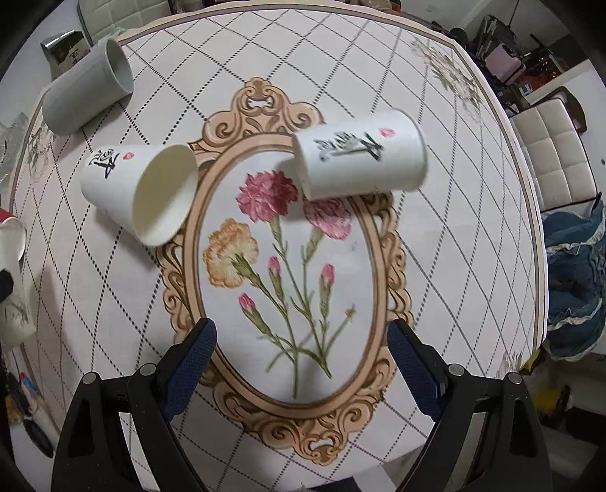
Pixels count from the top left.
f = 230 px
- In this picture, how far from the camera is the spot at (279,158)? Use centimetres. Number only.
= 19.1
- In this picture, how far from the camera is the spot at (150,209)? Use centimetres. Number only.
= 13.2
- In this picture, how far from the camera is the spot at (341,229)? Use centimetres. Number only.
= 19.6
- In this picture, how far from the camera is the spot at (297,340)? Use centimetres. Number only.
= 18.6
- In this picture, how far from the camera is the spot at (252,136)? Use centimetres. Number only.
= 18.8
